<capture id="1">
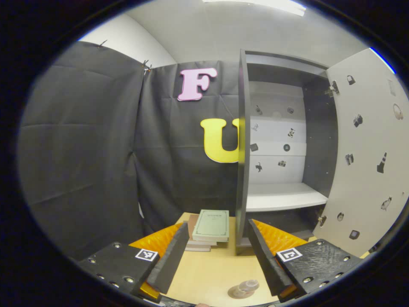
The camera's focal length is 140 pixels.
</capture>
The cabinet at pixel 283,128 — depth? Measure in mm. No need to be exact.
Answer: 626
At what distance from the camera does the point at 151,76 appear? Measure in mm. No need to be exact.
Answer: 921
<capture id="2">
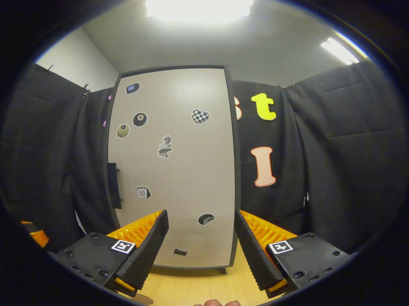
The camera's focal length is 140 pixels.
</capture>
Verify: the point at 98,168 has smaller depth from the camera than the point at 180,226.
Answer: no
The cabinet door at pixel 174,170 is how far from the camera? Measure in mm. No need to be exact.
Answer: 344
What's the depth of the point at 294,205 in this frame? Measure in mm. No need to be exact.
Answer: 769
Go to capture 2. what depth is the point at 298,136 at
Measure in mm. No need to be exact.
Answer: 835
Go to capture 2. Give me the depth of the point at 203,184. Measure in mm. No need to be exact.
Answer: 347
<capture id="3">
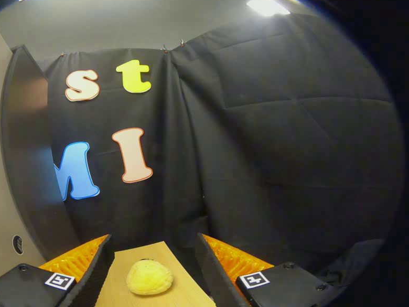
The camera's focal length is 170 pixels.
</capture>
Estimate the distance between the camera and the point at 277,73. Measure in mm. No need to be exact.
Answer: 638
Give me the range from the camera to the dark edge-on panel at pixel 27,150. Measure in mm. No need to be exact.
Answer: 239
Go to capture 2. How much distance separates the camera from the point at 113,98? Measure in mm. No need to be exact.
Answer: 339
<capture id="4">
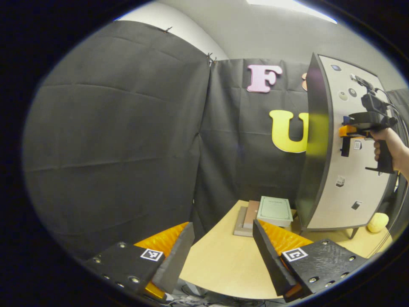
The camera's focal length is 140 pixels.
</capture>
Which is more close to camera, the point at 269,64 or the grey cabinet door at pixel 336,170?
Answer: grey cabinet door at pixel 336,170
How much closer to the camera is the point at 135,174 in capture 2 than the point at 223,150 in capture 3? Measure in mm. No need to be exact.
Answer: 483
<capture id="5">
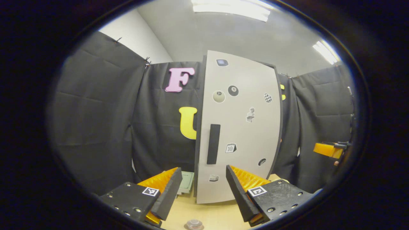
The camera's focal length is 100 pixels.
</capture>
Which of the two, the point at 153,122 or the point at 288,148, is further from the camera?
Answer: point at 153,122
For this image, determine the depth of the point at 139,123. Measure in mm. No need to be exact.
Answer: 896
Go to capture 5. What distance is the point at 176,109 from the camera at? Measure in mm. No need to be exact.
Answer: 954
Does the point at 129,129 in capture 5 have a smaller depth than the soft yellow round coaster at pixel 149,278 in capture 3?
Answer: no
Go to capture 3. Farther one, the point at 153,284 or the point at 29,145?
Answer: point at 153,284
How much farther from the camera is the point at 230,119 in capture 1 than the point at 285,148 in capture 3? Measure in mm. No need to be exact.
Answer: 203
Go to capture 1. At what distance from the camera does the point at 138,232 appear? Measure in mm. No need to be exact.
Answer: 830
